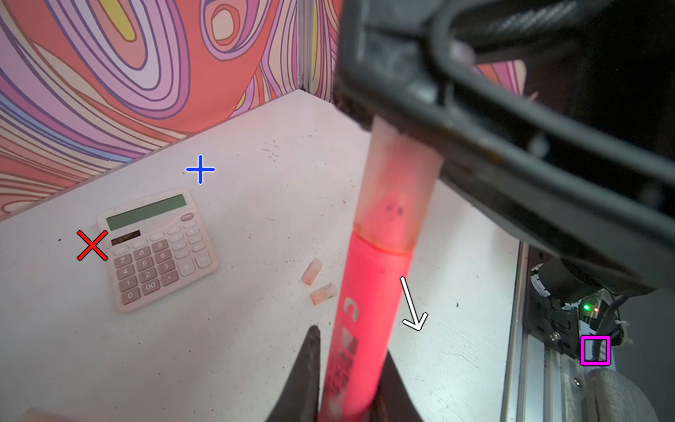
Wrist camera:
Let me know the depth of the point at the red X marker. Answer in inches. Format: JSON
{"answer_in": 13.6}

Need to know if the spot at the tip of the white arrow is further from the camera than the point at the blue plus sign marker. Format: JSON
{"answer": false}

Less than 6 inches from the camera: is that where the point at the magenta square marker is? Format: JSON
{"answer": false}

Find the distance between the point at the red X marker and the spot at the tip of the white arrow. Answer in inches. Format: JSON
{"answer_in": 19.1}

